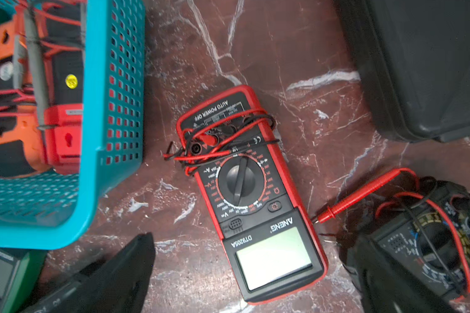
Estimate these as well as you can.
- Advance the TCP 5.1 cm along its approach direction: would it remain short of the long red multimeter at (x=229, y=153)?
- Yes
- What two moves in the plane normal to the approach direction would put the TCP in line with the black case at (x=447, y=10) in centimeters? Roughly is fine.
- Move the gripper 14 cm to the right and 9 cm up.
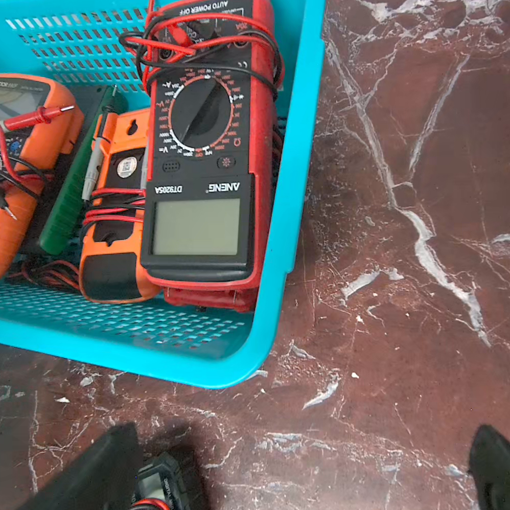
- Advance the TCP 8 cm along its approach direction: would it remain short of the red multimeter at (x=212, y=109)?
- Yes
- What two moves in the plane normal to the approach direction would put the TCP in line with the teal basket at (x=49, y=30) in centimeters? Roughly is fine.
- Move the gripper 23 cm to the left and 11 cm up.
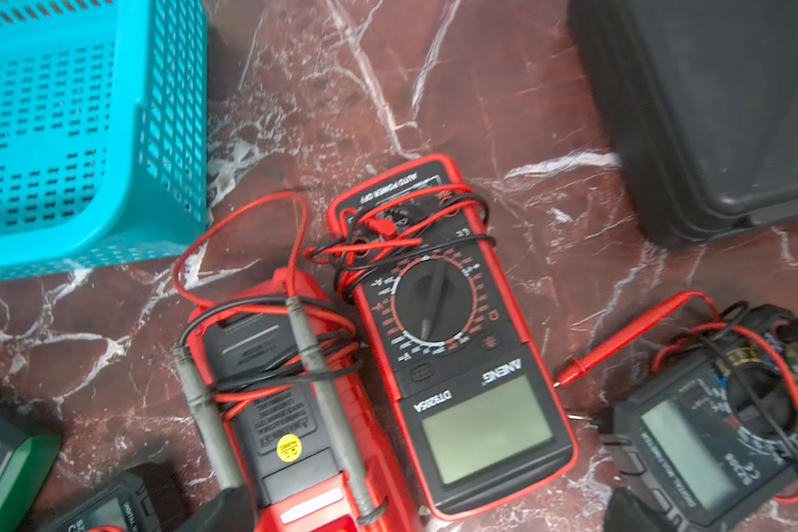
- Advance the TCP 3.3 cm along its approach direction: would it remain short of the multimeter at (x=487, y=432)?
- Yes
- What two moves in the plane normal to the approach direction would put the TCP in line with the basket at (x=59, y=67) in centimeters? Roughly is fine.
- Move the gripper 30 cm to the left and 11 cm up.
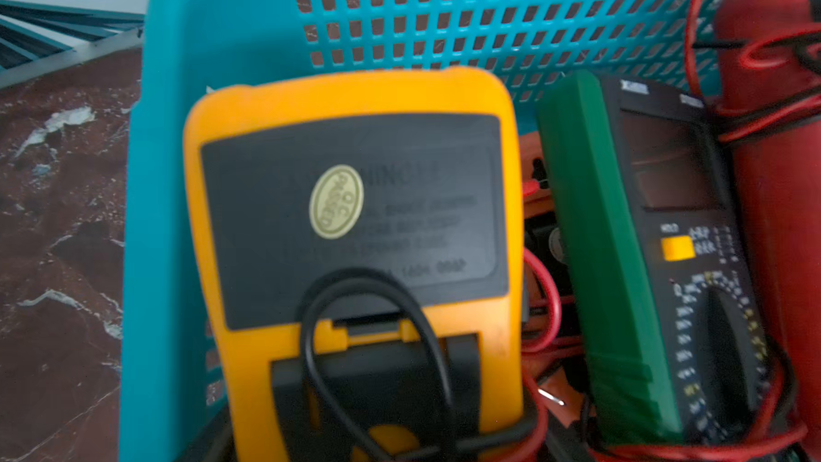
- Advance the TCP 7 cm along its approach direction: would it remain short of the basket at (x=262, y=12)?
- Yes
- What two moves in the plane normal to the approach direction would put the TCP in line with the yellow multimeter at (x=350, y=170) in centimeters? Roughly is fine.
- Move the gripper 1 cm to the left and 7 cm up.
